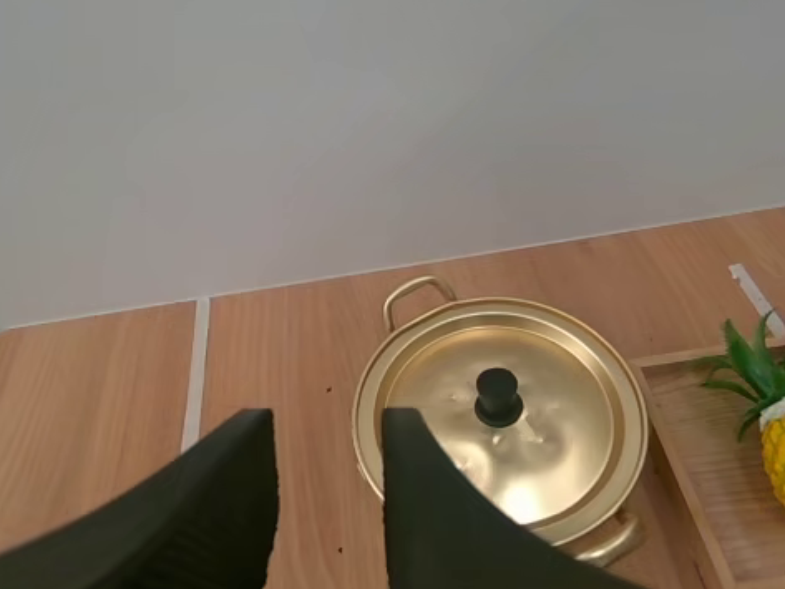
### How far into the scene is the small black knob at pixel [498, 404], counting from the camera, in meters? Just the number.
0.355

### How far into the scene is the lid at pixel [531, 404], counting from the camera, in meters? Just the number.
0.374

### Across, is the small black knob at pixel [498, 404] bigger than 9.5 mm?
Yes

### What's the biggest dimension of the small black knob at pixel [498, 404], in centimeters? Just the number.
3.4

